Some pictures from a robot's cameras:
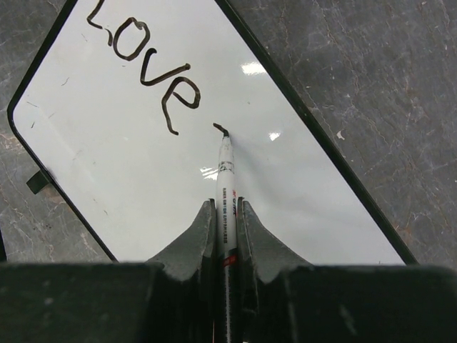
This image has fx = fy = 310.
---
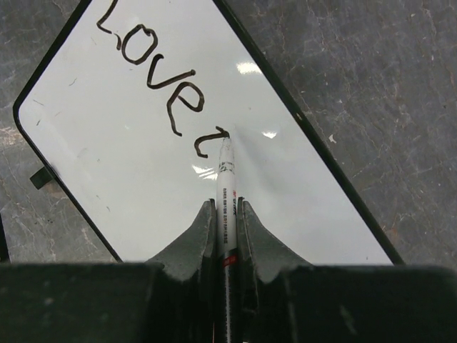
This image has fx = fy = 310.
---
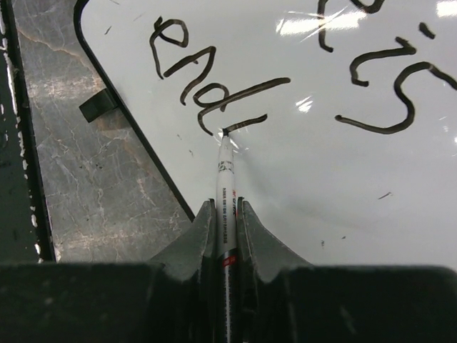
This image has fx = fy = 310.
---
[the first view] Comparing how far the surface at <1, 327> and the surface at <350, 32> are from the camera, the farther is the surface at <350, 32>.
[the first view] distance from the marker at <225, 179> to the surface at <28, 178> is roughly 22.8 cm
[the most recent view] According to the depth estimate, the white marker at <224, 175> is 15.9 cm from the camera.
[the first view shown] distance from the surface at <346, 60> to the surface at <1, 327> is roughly 37.8 cm
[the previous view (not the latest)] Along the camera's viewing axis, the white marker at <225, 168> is 16.3 cm out.
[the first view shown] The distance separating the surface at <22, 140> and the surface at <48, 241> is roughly 9.6 cm.
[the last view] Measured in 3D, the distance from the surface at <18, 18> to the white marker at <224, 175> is 19.5 cm.
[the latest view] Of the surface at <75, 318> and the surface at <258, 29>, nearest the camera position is the surface at <75, 318>.
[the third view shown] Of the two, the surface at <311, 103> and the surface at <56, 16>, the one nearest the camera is the surface at <311, 103>.
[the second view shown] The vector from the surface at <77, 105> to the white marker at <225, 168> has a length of 14.7 cm.
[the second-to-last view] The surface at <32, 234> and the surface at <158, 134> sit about 18.0 cm from each other.
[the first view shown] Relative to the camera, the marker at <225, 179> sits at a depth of 15.9 cm.
